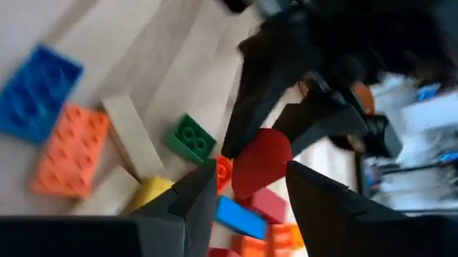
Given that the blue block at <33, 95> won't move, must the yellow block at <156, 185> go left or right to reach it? Left
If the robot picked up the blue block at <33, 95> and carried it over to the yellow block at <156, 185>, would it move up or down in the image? Down
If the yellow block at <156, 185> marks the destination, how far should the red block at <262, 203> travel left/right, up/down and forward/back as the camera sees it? Left by 0.096 m, up by 0.040 m and back by 0.081 m
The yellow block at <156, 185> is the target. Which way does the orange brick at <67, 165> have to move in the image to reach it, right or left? Right
